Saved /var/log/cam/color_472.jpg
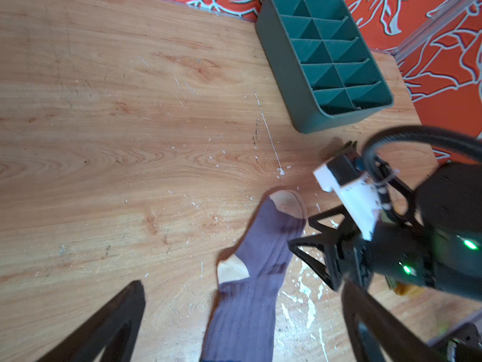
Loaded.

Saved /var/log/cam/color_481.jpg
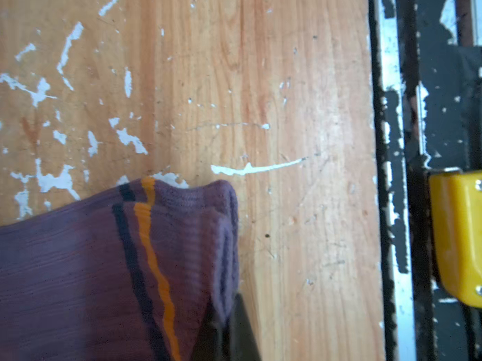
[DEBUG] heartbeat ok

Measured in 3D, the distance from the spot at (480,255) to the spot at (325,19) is 0.129 meters.
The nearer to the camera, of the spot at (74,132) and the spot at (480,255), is the spot at (480,255).
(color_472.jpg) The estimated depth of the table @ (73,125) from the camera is 0.294 meters.
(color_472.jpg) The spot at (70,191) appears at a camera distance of 0.273 meters.
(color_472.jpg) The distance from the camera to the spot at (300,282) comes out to 0.351 meters.
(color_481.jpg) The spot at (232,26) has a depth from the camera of 0.131 meters.
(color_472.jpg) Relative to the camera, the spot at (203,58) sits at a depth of 0.407 meters.
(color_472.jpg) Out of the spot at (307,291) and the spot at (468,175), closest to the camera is the spot at (468,175).
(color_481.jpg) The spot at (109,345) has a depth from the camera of 0.126 meters.
